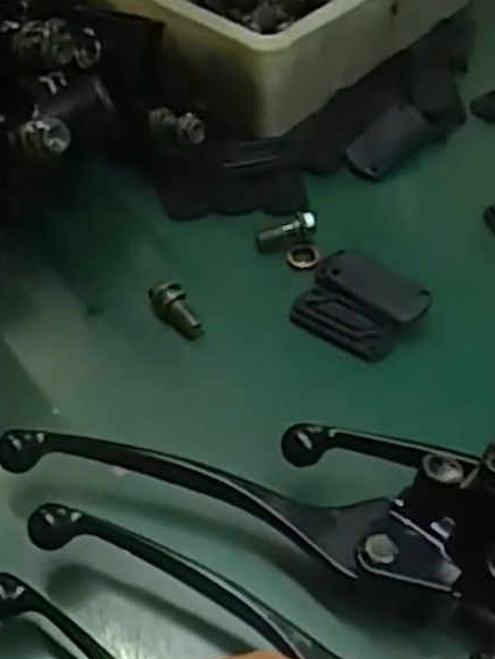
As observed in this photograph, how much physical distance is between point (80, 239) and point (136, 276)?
0.118ft

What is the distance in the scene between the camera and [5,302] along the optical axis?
0.41 meters

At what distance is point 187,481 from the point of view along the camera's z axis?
31.9 cm

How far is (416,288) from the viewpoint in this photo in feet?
1.29

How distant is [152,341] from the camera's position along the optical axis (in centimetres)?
40.5

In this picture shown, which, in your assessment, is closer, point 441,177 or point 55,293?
point 55,293

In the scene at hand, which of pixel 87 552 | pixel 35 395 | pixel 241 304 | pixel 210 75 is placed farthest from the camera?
pixel 210 75

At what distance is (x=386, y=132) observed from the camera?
0.47 metres

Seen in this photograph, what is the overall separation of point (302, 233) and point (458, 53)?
0.590ft

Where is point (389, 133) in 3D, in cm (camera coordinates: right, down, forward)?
(7.4, -10.1, 47.2)

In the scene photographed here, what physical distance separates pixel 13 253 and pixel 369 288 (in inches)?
6.79

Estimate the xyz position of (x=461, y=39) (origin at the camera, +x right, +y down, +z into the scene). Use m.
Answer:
(0.125, -0.167, 0.533)

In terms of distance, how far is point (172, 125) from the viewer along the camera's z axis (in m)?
0.44

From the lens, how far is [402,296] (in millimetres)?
392

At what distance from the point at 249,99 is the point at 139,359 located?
0.15 m

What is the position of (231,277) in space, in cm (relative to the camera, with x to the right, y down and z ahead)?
(-0.8, -2.4, 42.7)

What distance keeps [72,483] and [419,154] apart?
0.27 m

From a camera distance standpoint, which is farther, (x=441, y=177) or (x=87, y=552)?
(x=441, y=177)

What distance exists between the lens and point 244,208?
0.46 metres

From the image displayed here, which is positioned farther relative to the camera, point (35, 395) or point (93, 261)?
point (93, 261)

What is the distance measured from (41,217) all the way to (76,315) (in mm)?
64

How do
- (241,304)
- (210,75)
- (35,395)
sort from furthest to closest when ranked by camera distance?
1. (210,75)
2. (241,304)
3. (35,395)

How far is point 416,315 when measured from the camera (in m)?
0.39
